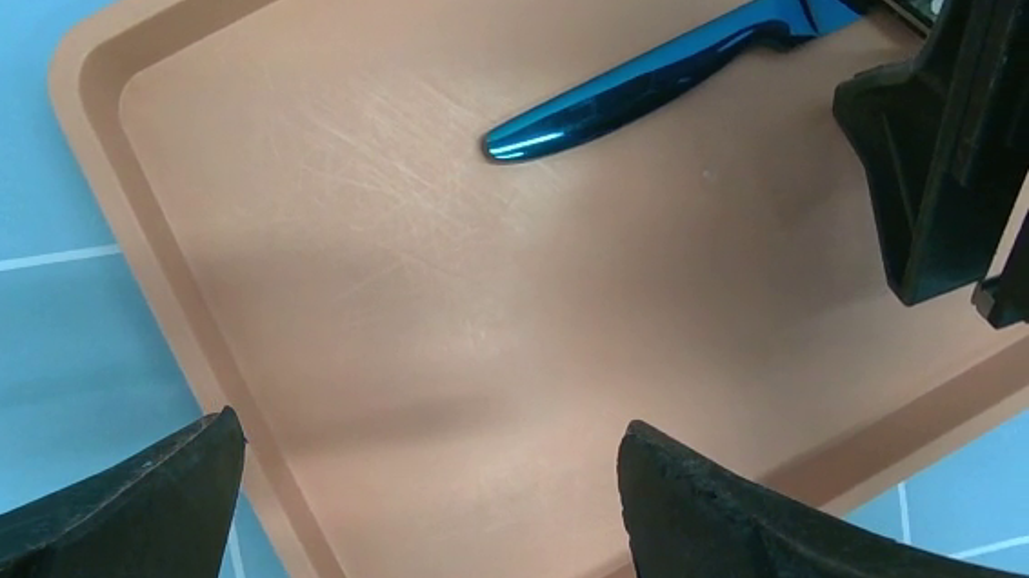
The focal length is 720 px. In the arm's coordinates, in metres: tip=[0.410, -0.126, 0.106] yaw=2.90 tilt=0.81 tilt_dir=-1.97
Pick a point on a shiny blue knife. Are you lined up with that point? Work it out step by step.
Shiny blue knife: pixel (808, 9)
Going straight down, the gripper lands at: (390, 386)
Gap right in the image ~ 0.131 m
Gap up in the image ~ 0.119 m
Image right, in the arm's axes = (cos(yaw), sin(yaw)) = (cos(2.90), sin(2.90)) = (-0.971, 0.239)
Image up, in the arm's axes = (-sin(yaw), cos(yaw)) = (-0.239, -0.971)
Move = gap right * image right + gap up * image up = 0.131 * (-0.971, 0.239) + 0.119 * (-0.239, -0.971) = (-0.156, -0.084) m
Goal = tip + move = (0.410, -0.126) + (-0.156, -0.084) = (0.254, -0.210) m
Distance to move = sqrt((-0.156)**2 + (-0.084)**2) = 0.177 m
Lined up (within 0.02 m)? 0.177 >= 0.02, so no
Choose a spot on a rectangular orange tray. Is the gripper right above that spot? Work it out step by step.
Rectangular orange tray: pixel (437, 329)
Going straight down, the gripper lands at: (390, 386)
Gap right in the image ~ 0.014 m
Gap up in the image ~ 0.017 m
Image right, in the arm's axes = (cos(yaw), sin(yaw)) = (cos(2.90), sin(2.90)) = (-0.971, 0.239)
Image up, in the arm's axes = (-sin(yaw), cos(yaw)) = (-0.239, -0.971)
Move = gap right * image right + gap up * image up = 0.014 * (-0.971, 0.239) + 0.017 * (-0.239, -0.971) = (-0.018, -0.013) m
Goal = tip + move = (0.410, -0.126) + (-0.018, -0.013) = (0.392, -0.139) m
Distance to move = sqrt((-0.018)**2 + (-0.013)**2) = 0.022 m
Lined up (within 0.02 m)? 0.022 >= 0.02, so no
